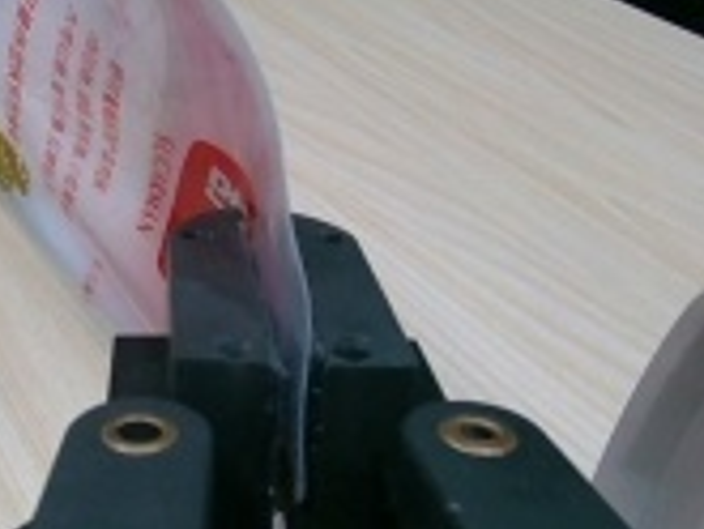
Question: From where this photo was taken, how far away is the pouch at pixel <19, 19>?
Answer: 13.0 cm

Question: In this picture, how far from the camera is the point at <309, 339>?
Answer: 8.5 cm

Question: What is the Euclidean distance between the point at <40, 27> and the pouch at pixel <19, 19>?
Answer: 0.5 cm

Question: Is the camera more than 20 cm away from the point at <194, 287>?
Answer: no

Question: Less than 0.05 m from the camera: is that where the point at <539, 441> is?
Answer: no

